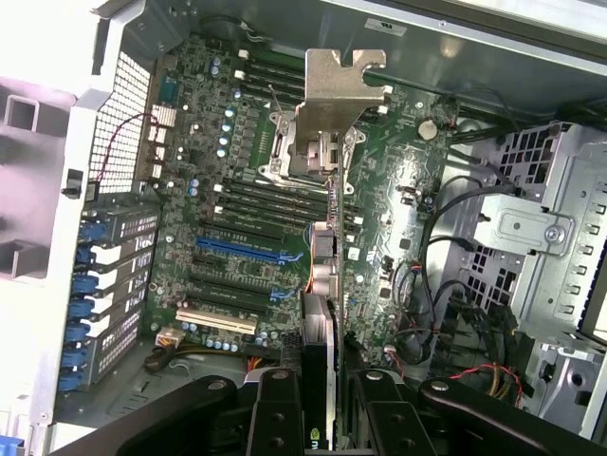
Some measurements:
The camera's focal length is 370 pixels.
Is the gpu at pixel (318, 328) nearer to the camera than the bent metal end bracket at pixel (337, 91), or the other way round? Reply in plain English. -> Between the bent metal end bracket at pixel (337, 91) and the gpu at pixel (318, 328), the one that comes first in depth is the bent metal end bracket.
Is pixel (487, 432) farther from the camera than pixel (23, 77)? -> no
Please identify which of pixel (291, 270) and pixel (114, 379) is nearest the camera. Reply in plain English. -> Comparing pixel (291, 270) and pixel (114, 379), the smaller distance from the camera belongs to pixel (114, 379).
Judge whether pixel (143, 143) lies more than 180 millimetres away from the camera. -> yes
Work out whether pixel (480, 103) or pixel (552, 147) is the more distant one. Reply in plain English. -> Out of pixel (480, 103) and pixel (552, 147), the one further from the camera is pixel (480, 103).
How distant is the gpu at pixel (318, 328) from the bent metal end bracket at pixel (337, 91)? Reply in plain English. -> A string stretched from the bent metal end bracket at pixel (337, 91) to the gpu at pixel (318, 328) would measure 82 millimetres.
